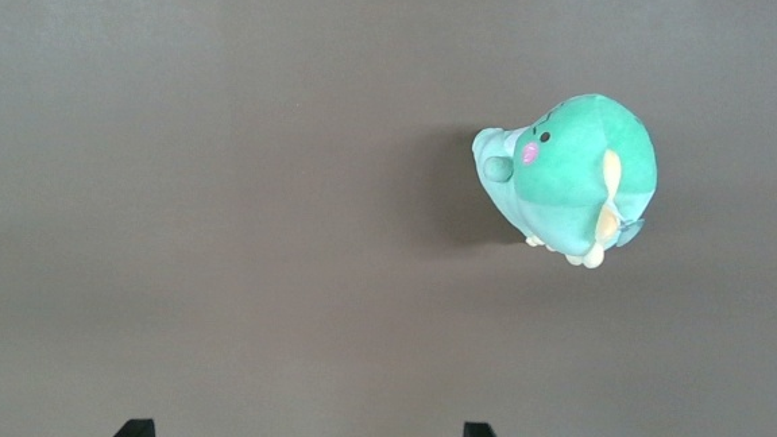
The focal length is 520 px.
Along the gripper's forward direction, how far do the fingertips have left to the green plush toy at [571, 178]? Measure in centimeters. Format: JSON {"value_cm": 23}
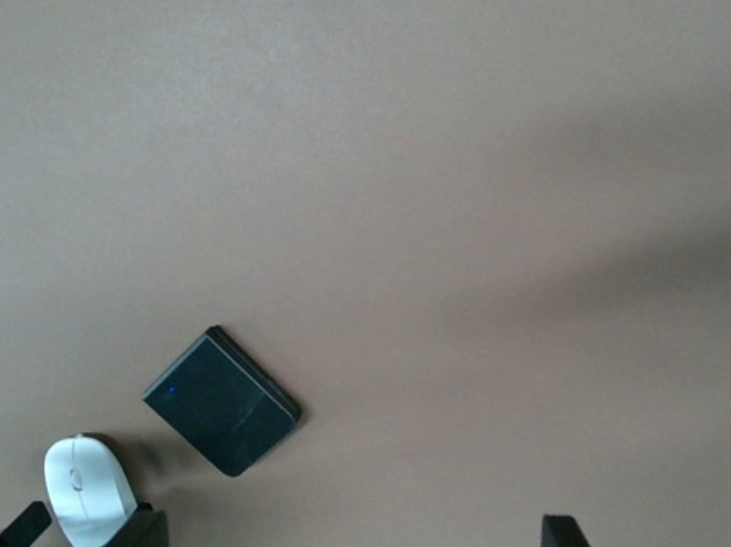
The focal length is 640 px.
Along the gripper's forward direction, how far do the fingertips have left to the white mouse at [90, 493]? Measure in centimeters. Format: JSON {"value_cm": 27}
